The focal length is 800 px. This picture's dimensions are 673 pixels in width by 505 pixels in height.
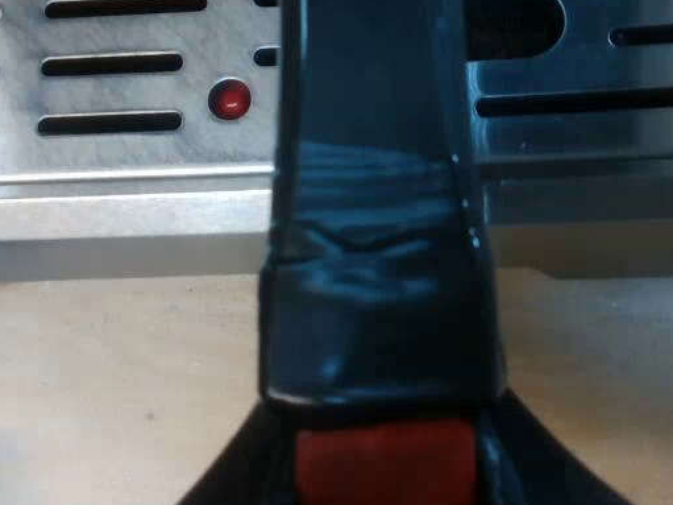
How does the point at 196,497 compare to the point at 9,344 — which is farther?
the point at 9,344

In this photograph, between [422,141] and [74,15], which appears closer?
[422,141]

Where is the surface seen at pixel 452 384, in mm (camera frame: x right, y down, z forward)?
(13, 15, 91)

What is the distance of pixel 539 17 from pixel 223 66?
0.262 feet

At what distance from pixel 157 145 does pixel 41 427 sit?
0.10 meters

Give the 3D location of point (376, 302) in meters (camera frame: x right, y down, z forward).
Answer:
(0.005, 0.006, 0.093)

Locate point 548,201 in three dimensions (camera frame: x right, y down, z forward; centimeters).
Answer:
(5.1, -1.2, 19.1)

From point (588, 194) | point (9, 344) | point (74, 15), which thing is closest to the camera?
point (588, 194)

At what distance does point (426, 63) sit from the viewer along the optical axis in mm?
101

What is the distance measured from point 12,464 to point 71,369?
33mm

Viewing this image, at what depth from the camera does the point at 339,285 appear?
0.09m

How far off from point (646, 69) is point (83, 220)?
143 millimetres

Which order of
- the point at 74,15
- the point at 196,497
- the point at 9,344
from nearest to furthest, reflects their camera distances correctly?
the point at 196,497 < the point at 74,15 < the point at 9,344

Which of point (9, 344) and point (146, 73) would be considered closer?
point (146, 73)

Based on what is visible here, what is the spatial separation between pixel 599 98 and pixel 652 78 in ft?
0.04

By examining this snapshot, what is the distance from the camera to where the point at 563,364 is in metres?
0.24

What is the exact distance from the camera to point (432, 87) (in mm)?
101

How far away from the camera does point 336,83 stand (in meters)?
0.10

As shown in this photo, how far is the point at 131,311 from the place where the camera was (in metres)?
0.26

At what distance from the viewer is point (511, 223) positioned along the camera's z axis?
195 mm

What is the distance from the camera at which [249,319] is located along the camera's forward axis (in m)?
0.25

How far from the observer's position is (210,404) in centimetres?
24.7
